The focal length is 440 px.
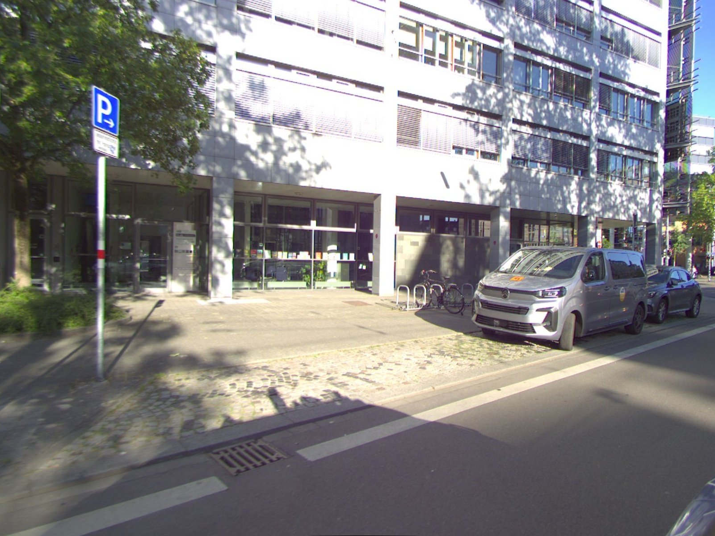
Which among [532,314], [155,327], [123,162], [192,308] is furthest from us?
[123,162]

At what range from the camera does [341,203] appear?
20381mm

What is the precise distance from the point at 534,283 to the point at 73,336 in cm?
793

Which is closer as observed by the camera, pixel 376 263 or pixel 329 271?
pixel 376 263

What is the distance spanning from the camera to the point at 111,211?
18.1 m

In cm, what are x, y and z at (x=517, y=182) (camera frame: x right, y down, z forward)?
(713, -366, 1954)

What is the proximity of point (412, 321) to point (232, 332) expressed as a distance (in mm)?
4053

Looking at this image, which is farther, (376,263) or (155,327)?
(376,263)

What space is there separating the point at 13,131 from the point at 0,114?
4.81m

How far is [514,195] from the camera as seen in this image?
63.8 feet

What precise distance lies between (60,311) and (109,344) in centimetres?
175

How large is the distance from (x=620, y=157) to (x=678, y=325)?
14.9 m

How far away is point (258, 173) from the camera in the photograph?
14.3 meters

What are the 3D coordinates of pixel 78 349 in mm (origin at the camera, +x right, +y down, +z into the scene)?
(-4065, 1134, 6561)

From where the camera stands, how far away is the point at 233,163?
13.9m

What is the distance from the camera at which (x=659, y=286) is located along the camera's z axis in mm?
11673

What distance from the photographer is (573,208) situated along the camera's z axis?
21.2 m

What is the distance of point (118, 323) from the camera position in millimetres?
8627

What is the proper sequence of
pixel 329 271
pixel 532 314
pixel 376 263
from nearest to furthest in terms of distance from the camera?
pixel 532 314, pixel 376 263, pixel 329 271

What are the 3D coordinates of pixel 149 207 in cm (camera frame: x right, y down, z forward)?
(-1007, -284, 2163)

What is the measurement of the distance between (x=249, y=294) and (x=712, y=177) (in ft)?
252

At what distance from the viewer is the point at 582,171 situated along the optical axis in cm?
2426

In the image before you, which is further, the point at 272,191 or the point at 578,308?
the point at 272,191
